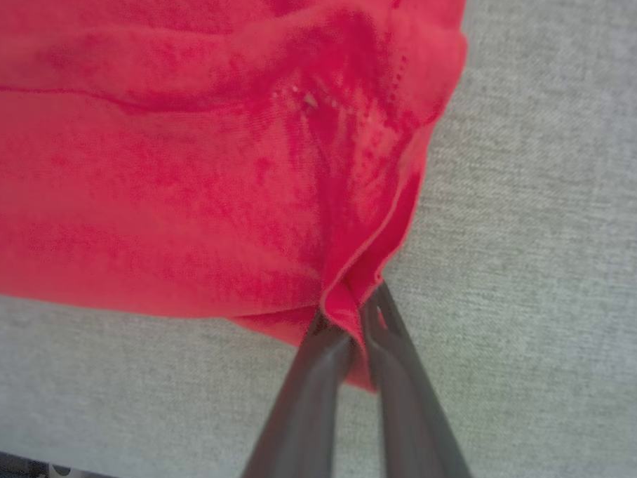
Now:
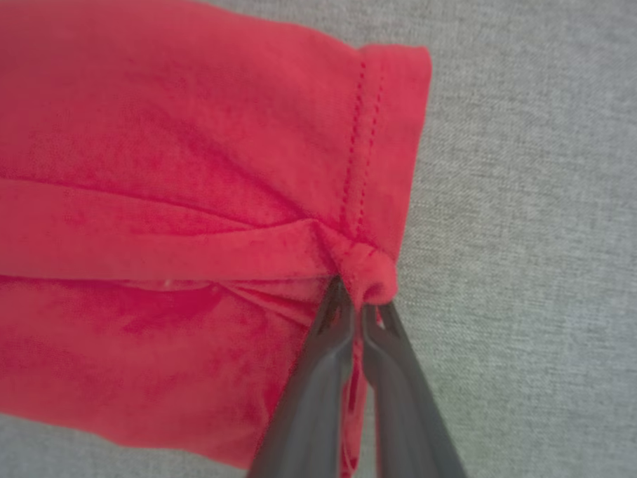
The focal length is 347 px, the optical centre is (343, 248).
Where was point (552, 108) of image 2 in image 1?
out of view
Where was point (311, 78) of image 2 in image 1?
out of view
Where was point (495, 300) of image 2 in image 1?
[574, 159]
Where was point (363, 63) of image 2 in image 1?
out of view
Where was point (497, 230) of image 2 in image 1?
[580, 73]
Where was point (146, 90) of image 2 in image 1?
out of view
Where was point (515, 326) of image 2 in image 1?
[596, 190]
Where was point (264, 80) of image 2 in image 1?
out of view
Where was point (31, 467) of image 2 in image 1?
[56, 366]
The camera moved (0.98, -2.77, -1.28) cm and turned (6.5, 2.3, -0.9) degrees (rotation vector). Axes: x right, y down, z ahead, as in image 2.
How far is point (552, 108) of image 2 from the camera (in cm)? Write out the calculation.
Match in image 1: out of view, so can't triangulate
Estimated depth ≈ 10.5 cm
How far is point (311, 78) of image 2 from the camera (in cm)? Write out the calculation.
Match in image 1: out of view, so can't triangulate
Estimated depth ≈ 9.4 cm
